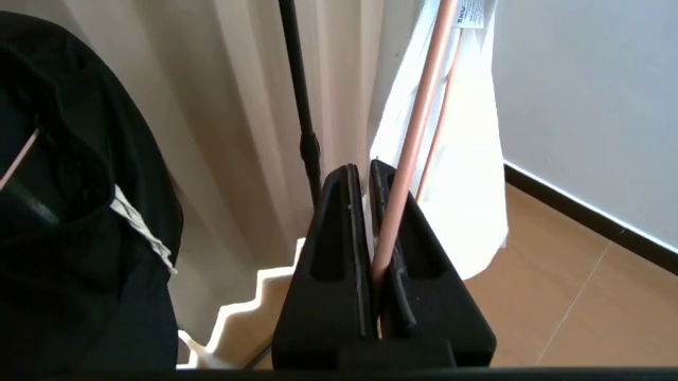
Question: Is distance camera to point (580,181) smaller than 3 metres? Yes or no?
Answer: yes

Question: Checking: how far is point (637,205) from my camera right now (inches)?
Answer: ~46 inches

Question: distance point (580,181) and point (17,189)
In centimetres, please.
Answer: ~156 centimetres

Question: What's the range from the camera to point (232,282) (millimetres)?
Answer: ~1182 millimetres

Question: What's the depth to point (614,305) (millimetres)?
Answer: ~1180 millimetres

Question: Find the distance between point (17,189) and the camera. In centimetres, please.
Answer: ~33 centimetres

